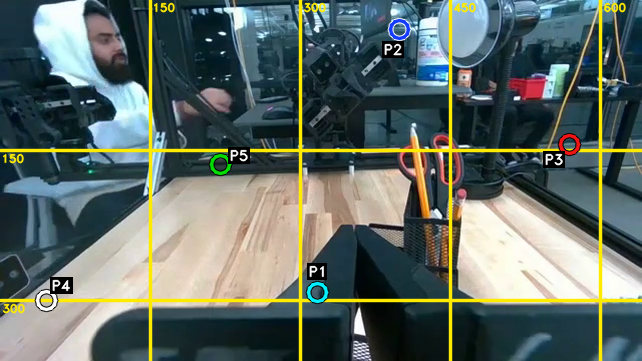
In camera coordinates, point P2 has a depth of 1105 millimetres.
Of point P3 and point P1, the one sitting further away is point P3.
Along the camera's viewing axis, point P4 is 355 millimetres out.
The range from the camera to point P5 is 765 millimetres.
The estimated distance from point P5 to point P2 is 770 millimetres.
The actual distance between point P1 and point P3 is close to 4151 millimetres.
